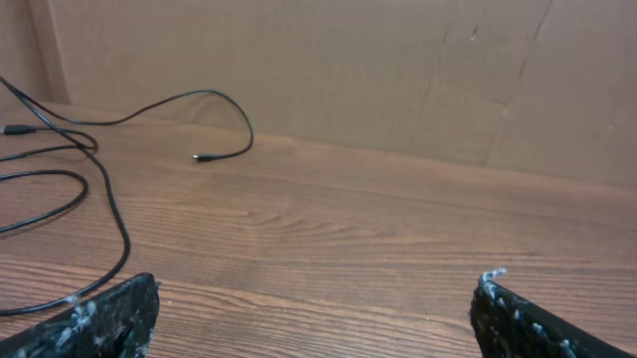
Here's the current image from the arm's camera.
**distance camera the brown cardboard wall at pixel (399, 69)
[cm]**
55.7

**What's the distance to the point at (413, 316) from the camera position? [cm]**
29.8

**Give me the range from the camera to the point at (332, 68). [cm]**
56.4

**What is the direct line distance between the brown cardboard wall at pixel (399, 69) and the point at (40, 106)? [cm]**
66.1

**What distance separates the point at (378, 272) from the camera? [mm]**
341

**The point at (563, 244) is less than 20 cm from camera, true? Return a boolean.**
False

